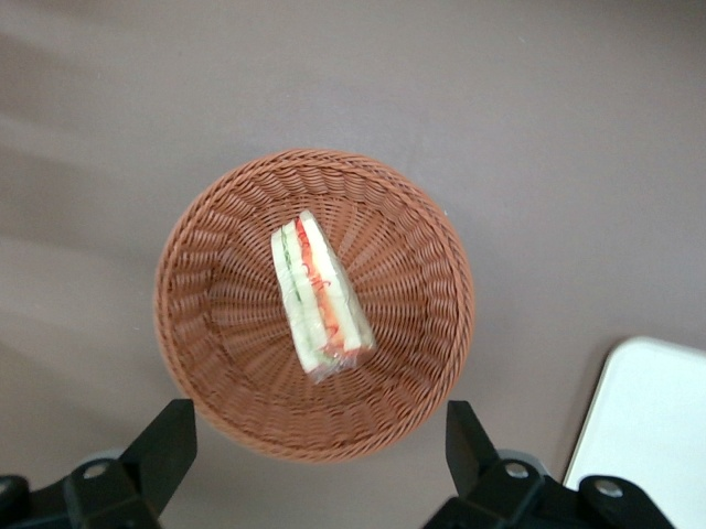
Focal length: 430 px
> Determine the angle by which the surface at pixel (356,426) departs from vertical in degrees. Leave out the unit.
31
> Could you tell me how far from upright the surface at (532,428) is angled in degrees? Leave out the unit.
90
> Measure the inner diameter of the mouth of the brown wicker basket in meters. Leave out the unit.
0.274
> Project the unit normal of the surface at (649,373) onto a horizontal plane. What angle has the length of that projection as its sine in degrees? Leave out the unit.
1
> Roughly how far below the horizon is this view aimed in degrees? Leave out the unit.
84
